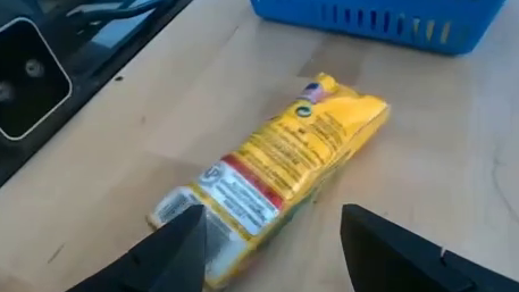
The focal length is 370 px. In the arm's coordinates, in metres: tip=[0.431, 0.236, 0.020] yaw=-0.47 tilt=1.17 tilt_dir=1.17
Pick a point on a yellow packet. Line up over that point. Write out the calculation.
Yellow packet: at (267, 172)
Going straight down, the gripper lands at: (288, 263)
Offset right in the image: about -0.004 m
Offset up in the image: about 0.021 m
Image right, in the arm's axes = (cos(yaw), sin(yaw)) = (cos(-0.47), sin(-0.47)) = (0.892, -0.453)
Image up, in the arm's axes = (-sin(yaw), cos(yaw)) = (0.453, 0.892)
Move = offset right * image right + offset up * image up = -0.004 * (0.892, -0.453) + 0.021 * (0.453, 0.892) = (0.006, 0.021) m
Target = tip + move = (0.431, 0.236) + (0.006, 0.021) = (0.437, 0.257) m
Length of the move = sqrt(0.006^2 + 0.021^2) = 0.022 m
Lined up to begin with (within 0.02 m)? 0.022 >= 0.02, so no
